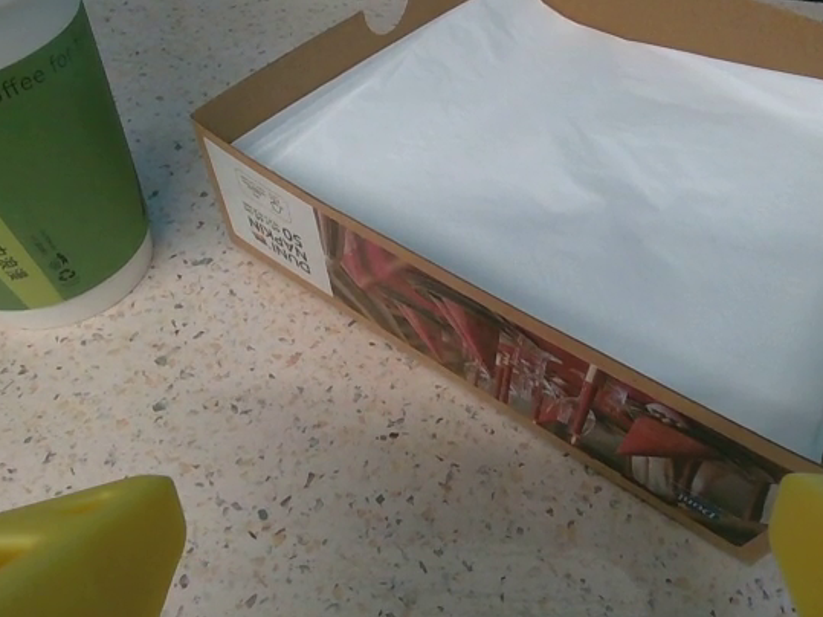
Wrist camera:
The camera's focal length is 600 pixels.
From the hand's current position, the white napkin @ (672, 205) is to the right.
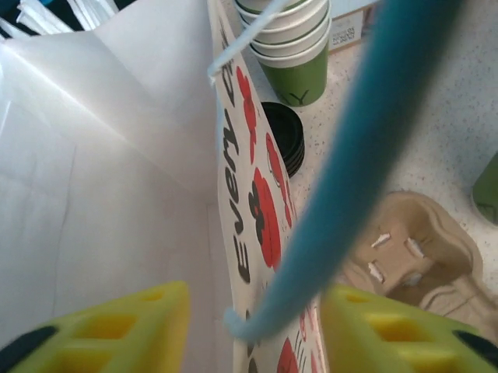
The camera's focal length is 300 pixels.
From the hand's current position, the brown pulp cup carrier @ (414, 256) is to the right.
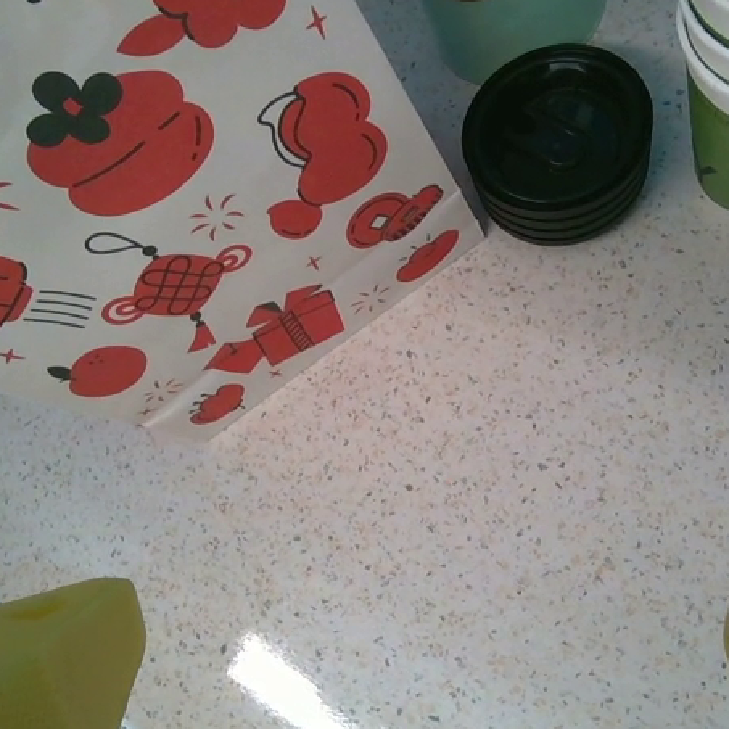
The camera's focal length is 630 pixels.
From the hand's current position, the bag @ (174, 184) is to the left.
